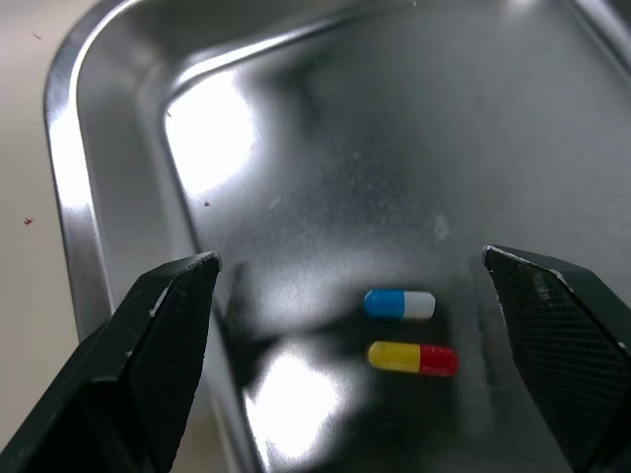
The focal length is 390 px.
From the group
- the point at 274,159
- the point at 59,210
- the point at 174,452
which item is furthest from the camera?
the point at 274,159

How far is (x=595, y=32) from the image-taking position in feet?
0.453

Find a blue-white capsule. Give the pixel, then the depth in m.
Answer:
(399, 304), 0.111 m

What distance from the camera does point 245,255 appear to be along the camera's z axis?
121mm

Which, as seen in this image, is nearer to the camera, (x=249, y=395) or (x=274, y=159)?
(x=249, y=395)

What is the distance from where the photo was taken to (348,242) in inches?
4.71

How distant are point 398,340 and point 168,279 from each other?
0.219ft

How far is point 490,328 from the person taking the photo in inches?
4.28

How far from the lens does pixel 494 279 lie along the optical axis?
98 mm

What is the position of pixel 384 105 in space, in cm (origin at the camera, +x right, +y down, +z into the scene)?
(2.3, -4.6, 13.5)

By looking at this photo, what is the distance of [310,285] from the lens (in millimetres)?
116

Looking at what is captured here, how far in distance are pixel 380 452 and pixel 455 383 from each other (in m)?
0.028

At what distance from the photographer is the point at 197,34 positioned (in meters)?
0.140

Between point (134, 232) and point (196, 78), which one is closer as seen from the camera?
point (134, 232)

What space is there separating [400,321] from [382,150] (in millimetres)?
57

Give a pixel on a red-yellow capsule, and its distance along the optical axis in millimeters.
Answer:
[413,358], 106 millimeters

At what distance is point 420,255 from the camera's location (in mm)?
117

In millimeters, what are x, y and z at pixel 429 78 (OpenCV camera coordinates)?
(40, -57, 137)

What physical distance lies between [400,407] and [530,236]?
0.210ft
